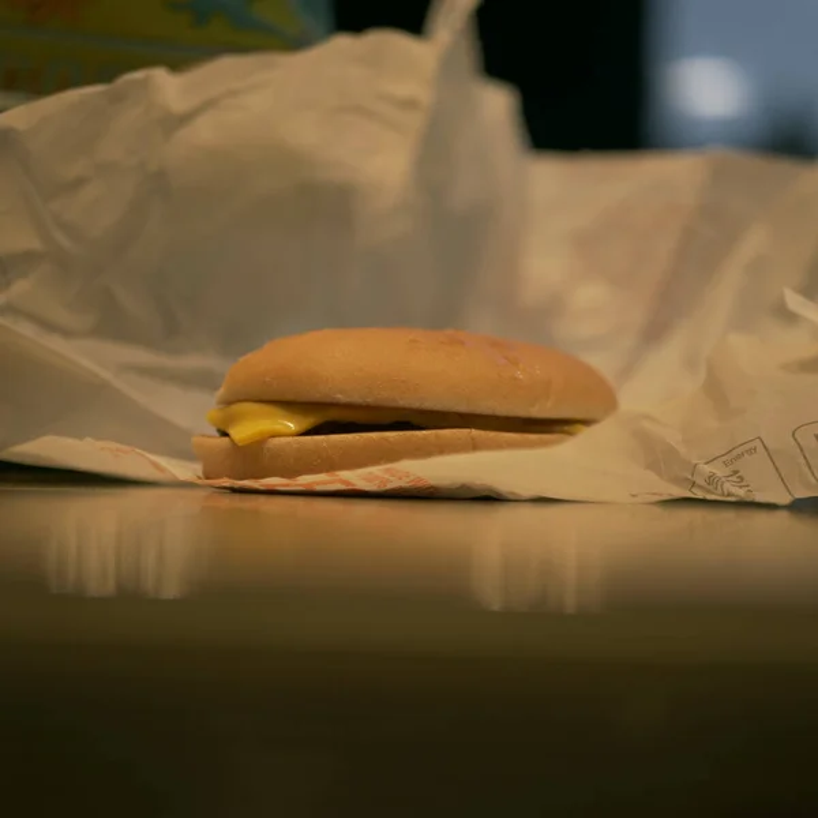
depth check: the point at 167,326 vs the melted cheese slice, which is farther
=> point at 167,326
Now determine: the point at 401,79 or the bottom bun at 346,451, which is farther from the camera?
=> point at 401,79
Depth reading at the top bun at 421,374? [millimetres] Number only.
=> 385
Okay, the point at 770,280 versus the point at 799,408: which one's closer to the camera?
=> point at 799,408
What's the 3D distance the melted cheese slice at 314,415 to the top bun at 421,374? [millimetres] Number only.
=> 29
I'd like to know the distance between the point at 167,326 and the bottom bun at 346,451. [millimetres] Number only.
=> 117
